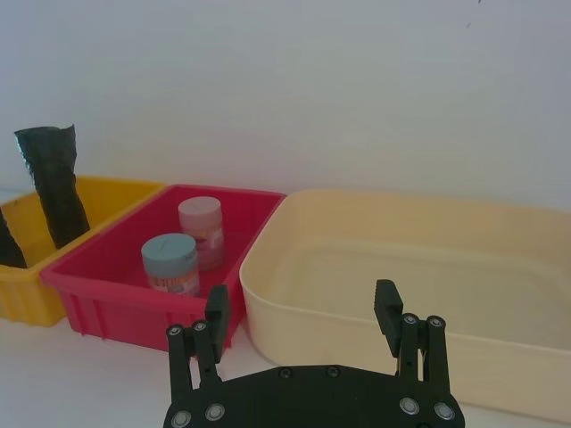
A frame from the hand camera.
Question: Work out how far point [235, 119] is from the camera's viewpoint. Report lengths in millimetres.
Answer: Somewhere near 521 mm.

Question: What distance is point [319, 195] from the camera at? Report lengths in millimetres.
Answer: 479 mm.

Question: Quick sanity check: point [43, 329] more than 200 mm out from the camera? Answer yes or no.
Answer: yes

Question: What's the camera's distance to point [25, 159]? Report lengths in millimetres.
Answer: Looks like 416 mm.

Question: Tell me how far into the scene point [542, 145] sits, measured from the camera. Report lengths in millimetres.
Answer: Approximately 444 mm.

Question: So how far away from us is point [27, 315] in this picture? Report lengths in millimetres.
Answer: The camera is 347 mm from point [27, 315].

Question: Judging from the image, how far is point [235, 119] from point [319, 195]? Report lengths in millimetres.
Answer: Around 173 mm.

